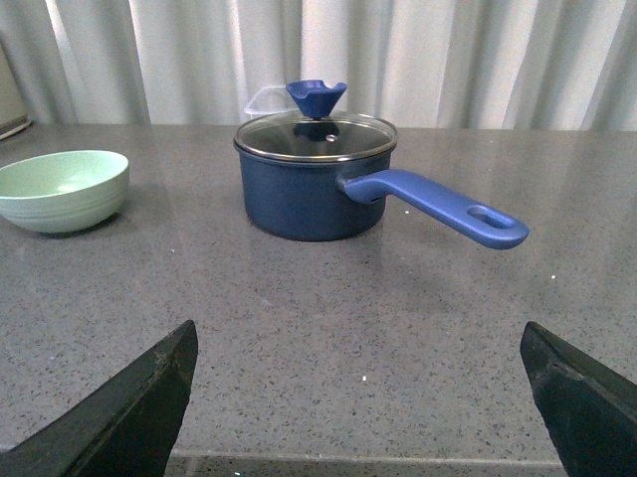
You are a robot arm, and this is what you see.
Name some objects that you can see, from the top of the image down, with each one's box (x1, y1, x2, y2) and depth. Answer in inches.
- beige object: [0, 45, 31, 140]; 29.7 in
- blue pot with lid: [234, 80, 529, 249]; 13.9 in
- clear plastic container: [244, 84, 298, 118]; 30.1 in
- light green bowl: [0, 151, 129, 233]; 14.5 in

